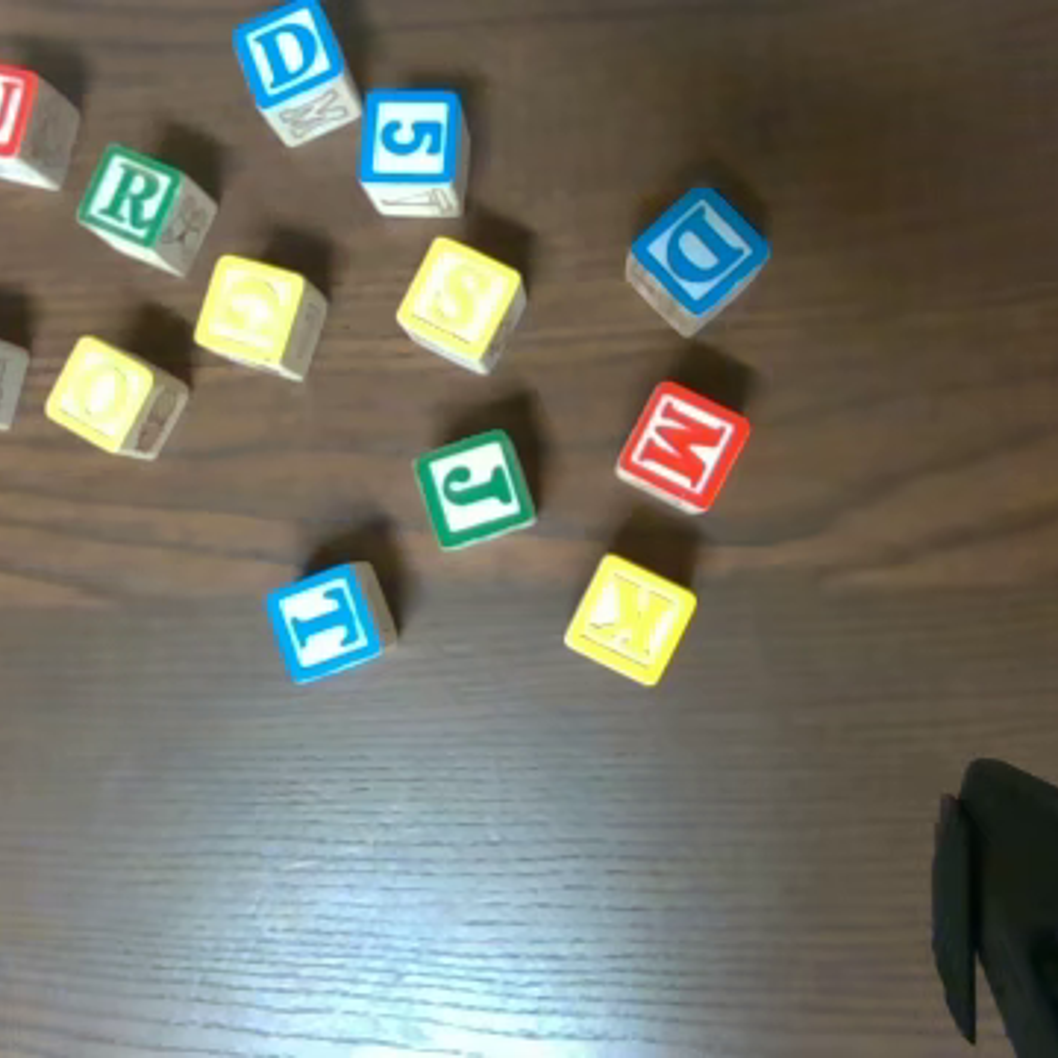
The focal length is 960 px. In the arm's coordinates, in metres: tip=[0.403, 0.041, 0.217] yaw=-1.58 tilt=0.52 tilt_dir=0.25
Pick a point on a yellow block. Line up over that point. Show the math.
Yellow block: at (636, 606)
Where the gripper would land: (537, 682)
Offset right in the picture ≈ 0.030 m
Offset up in the picture ≈ 0.025 m
Picture right, in the arm's axes = (cos(yaw), sin(yaw)) = (cos(-1.58), sin(-1.58)) = (-0.009, -1.000)
Picture up, in the arm's axes = (-sin(yaw), cos(yaw)) = (1.000, -0.009)
Move = offset right * picture right + offset up * picture up = 0.030 * (-0.009, -1.000) + 0.025 * (1.000, -0.009) = (0.025, -0.030) m
Goal = tip + move = (0.403, 0.041) + (0.025, -0.030) = (0.428, 0.011) m
Length of the move = sqrt(0.025^2 + (-0.030)^2) = 0.039 m
Lined up to begin with (within 0.02 m)? 0.039 >= 0.02, so no
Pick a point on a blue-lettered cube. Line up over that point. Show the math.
Blue-lettered cube: at (700, 251)
Where the gripper would land: (537, 682)
Offset right in the picture ≈ 0.050 m
Offset up in the picture ≈ 0.130 m
Picture right, in the arm's axes = (cos(yaw), sin(yaw)) = (cos(-1.58), sin(-1.58)) = (-0.009, -1.000)
Picture up, in the arm's axes = (-sin(yaw), cos(yaw)) = (1.000, -0.009)
Move = offset right * picture right + offset up * picture up = 0.050 * (-0.009, -1.000) + 0.130 * (1.000, -0.009) = (0.130, -0.051) m
Goal = tip + move = (0.403, 0.041) + (0.130, -0.051) = (0.533, -0.010) m
Length of the move = sqrt(0.130^2 + (-0.051)^2) = 0.140 m
Lined up to begin with (within 0.02 m)? 0.140 >= 0.02, so no
